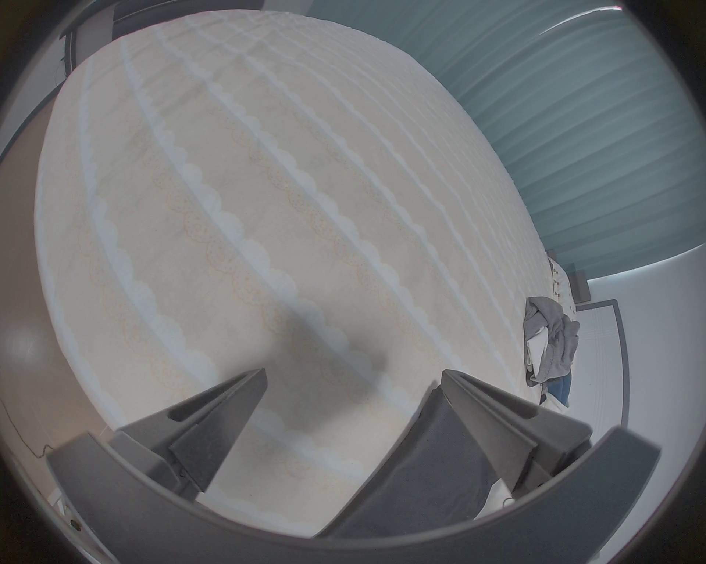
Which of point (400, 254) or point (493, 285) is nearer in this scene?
point (400, 254)

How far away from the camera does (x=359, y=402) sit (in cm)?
14.0

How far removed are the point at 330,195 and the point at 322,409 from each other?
0.178 m

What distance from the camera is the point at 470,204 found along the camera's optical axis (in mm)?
320

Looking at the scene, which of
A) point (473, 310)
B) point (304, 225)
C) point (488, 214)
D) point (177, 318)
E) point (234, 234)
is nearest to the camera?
point (177, 318)

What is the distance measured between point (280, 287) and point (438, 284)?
0.573ft

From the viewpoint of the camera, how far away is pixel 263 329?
0.389 ft

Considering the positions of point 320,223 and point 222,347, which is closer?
point 222,347

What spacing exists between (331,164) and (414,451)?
0.291 m

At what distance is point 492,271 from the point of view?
0.305 meters

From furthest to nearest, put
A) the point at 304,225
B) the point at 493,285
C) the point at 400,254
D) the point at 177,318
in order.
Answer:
the point at 493,285, the point at 400,254, the point at 304,225, the point at 177,318

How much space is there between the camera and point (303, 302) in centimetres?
13.6

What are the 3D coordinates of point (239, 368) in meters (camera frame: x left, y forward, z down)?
(0.071, 0.105, 0.055)

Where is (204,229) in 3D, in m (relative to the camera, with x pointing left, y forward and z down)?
(0.101, 0.110, -0.036)

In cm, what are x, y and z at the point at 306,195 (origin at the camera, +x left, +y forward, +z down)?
(3.8, 15.4, -7.4)

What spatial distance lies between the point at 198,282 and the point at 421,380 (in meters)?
0.210

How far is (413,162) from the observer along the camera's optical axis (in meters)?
0.248

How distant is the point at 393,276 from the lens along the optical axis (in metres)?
0.181

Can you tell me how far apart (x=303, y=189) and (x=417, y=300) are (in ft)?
0.500

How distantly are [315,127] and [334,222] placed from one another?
123mm

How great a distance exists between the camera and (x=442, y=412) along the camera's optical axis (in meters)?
0.163

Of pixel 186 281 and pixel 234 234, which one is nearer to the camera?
pixel 186 281

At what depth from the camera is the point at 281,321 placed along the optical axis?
4.94 inches
